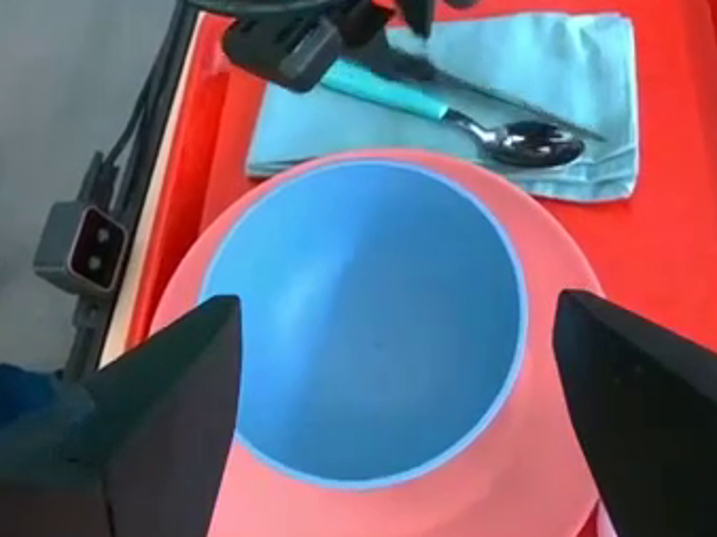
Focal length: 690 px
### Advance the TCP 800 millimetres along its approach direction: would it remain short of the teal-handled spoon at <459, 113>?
no

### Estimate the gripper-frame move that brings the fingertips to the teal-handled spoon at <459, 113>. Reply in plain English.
The gripper should go 65 millimetres to the right, 41 millimetres down and 317 millimetres forward.

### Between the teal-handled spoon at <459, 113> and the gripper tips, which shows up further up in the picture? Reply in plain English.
In the picture, the teal-handled spoon at <459, 113> appears further up.

